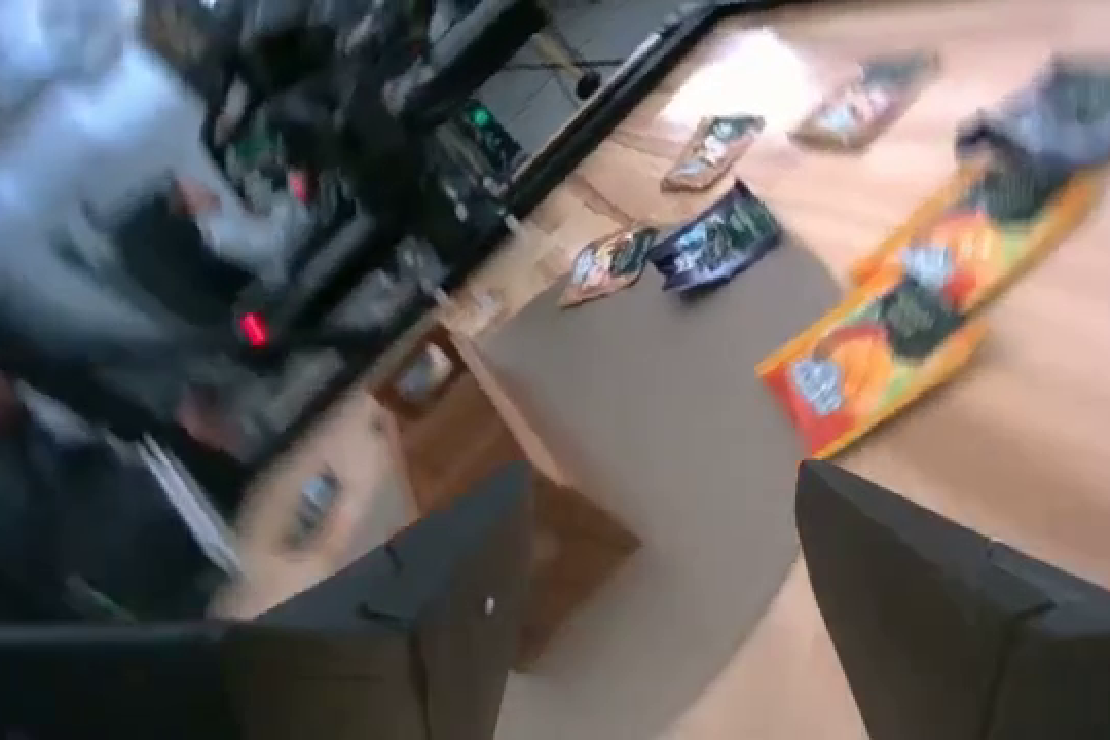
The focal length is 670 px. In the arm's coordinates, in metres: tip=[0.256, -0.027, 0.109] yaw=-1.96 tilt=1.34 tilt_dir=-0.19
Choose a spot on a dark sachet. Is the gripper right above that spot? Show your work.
Dark sachet: at (712, 247)
Where the gripper would land: (974, 737)
Error right in the picture ≈ -0.029 m
Error up in the picture ≈ 0.279 m
Picture right, in the arm's axes = (cos(yaw), sin(yaw)) = (cos(-1.96), sin(-1.96)) = (-0.379, -0.925)
Picture up, in the arm's axes = (-sin(yaw), cos(yaw)) = (0.925, -0.379)
Move = error right × picture right + error up × picture up = -0.029 × (-0.379, -0.925) + 0.279 × (0.925, -0.379) = (0.269, -0.079) m
Target = tip + move = (0.256, -0.027) + (0.269, -0.079) = (0.525, -0.106) m
Length of the move = √(0.269² + (-0.079)²) = 0.280 m
Lined up (within 0.02 m)? 0.280 ≥ 0.02, so no
